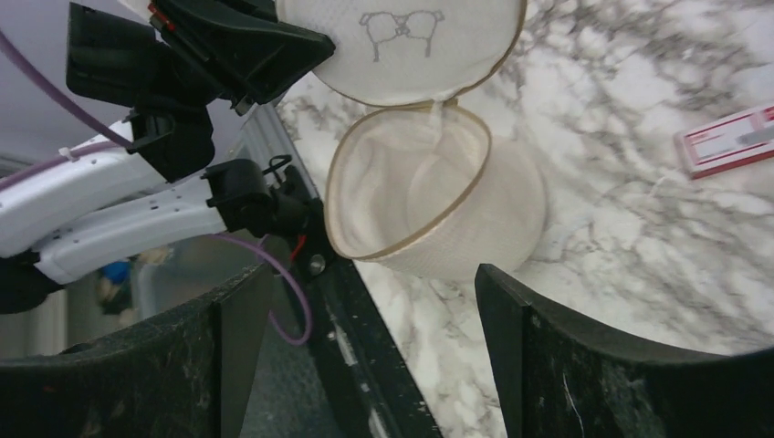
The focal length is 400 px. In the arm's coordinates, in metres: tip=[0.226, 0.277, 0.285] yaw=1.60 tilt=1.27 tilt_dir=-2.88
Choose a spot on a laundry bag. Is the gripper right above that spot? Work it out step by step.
Laundry bag: pixel (436, 198)
Where the gripper would land: (561, 316)
Gap right in the picture ≈ -0.080 m
Gap up in the picture ≈ 0.110 m
Picture right, in the arm's axes = (cos(yaw), sin(yaw)) = (cos(1.60), sin(1.60)) = (-0.029, 1.000)
Picture up, in the arm's axes = (-sin(yaw), cos(yaw)) = (-1.000, -0.029)
Move = gap right · picture right + gap up · picture up = -0.080 · (-0.029, 1.000) + 0.110 · (-1.000, -0.029) = (-0.108, -0.083) m
New position = tip + move = (0.226, 0.277) + (-0.108, -0.083) = (0.118, 0.194) m
Length of the move = √((-0.108)² + (-0.083)²) = 0.136 m
Lined up (within 0.02 m)? 0.136 ≥ 0.02, so no
